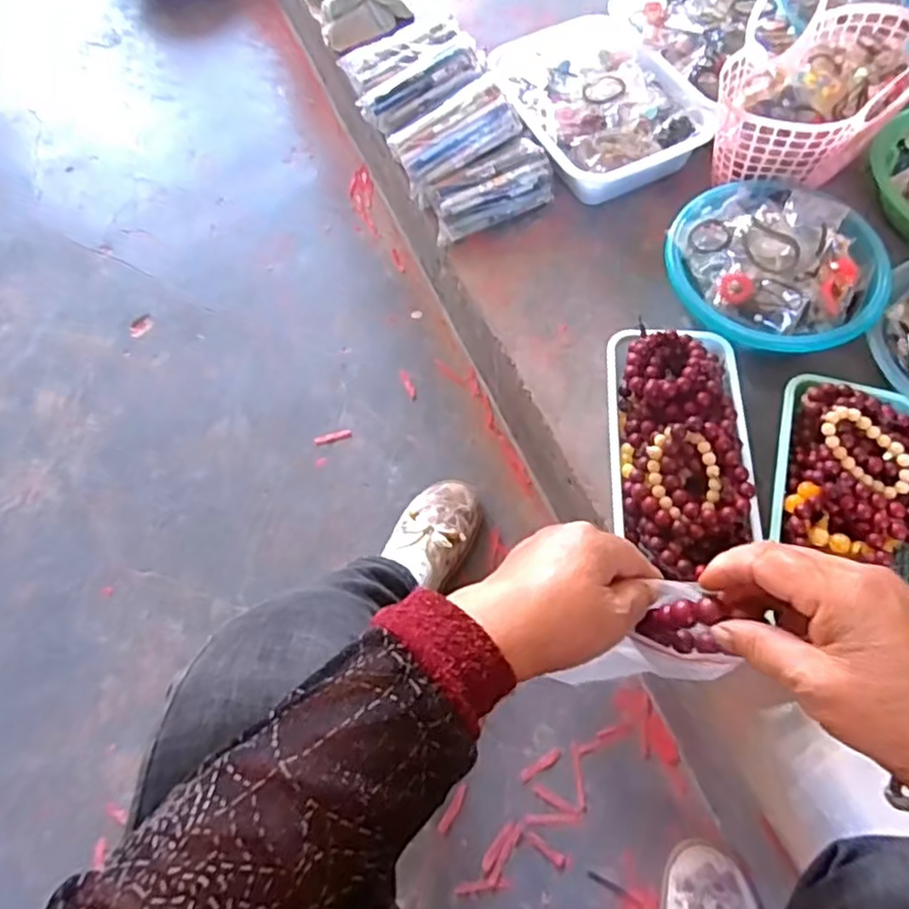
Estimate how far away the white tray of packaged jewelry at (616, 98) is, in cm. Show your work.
Edge pixels: (552, 25), (660, 179)
Actual size ~ 25.4 cm
Size in pixels = sqrt((660 - 552)**2 + (179 - 25)**2) = 188 px
Focal length ~ 670 px
Depth = focal length * actual size / size in pixels = 670 * 25.4 / 188 = 90.5 cm
